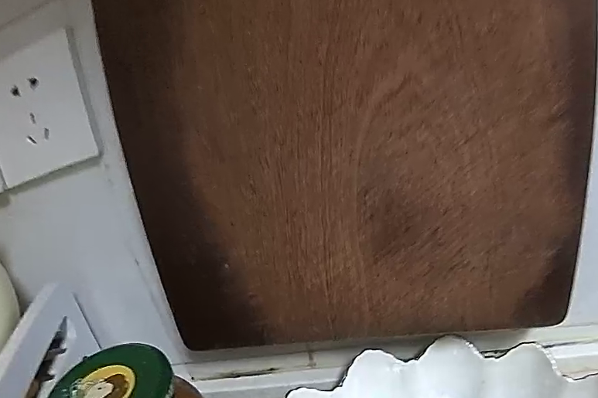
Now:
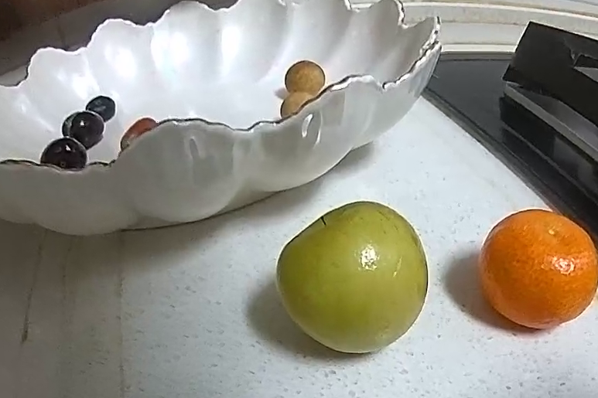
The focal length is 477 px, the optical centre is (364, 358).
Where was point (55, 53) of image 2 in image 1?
[309, 397]
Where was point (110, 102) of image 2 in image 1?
out of view
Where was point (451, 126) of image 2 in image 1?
out of view
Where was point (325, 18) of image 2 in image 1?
out of view
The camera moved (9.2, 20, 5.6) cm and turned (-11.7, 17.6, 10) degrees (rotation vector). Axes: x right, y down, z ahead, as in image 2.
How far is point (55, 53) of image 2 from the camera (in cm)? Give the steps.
Match in image 1: (309, 397)
Lens distortion: too large to triangulate
Depth ≈ 23.5 cm
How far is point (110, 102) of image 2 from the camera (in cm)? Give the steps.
Match in image 1: out of view, so can't triangulate
Depth ≈ 26.5 cm
